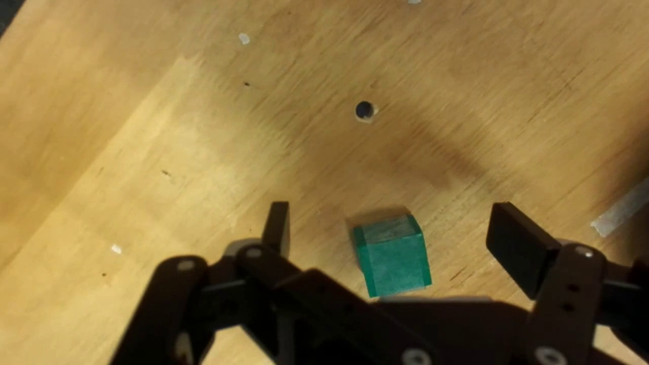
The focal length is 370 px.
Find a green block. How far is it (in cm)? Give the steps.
Pixel: (388, 240)
Edges: (360, 264), (425, 248)
Span in the image = sqrt((425 - 360)^2 + (264 - 248)^2) = 67 px
Real span: about 3.4 cm
Distance = focal length * real span / span in the image = 370 * 3.4 / 67 = 18.8 cm
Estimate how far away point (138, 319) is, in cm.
8.6
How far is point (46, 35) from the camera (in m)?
0.179
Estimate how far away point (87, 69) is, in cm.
18.3
